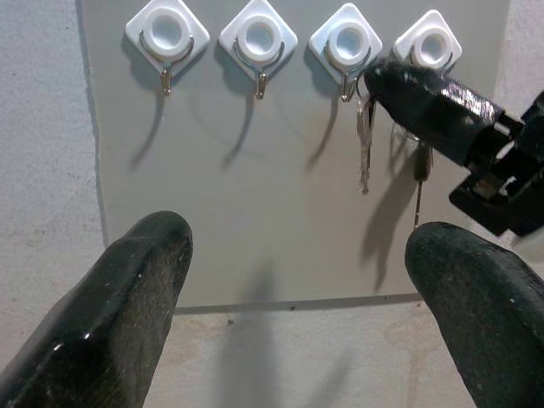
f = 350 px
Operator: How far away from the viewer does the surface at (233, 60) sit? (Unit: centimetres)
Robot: From the viewpoint of this photo, the surface at (233, 60) is 23.6 centimeters away.
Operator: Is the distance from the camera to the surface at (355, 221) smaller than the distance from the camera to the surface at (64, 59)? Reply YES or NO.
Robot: NO.
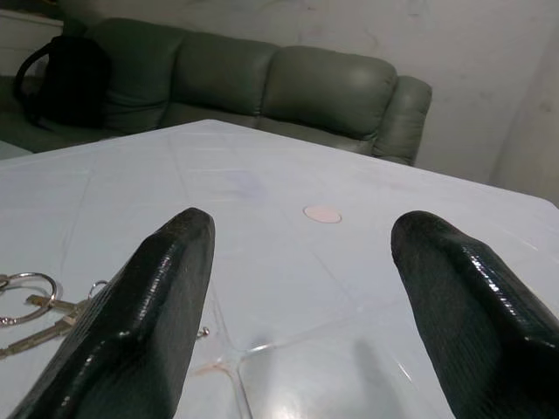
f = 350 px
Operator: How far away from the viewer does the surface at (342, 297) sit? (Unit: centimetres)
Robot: From the viewpoint of this photo, the surface at (342, 297) is 29.9 centimeters away.
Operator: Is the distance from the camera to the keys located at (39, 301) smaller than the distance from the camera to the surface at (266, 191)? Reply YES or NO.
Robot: YES.
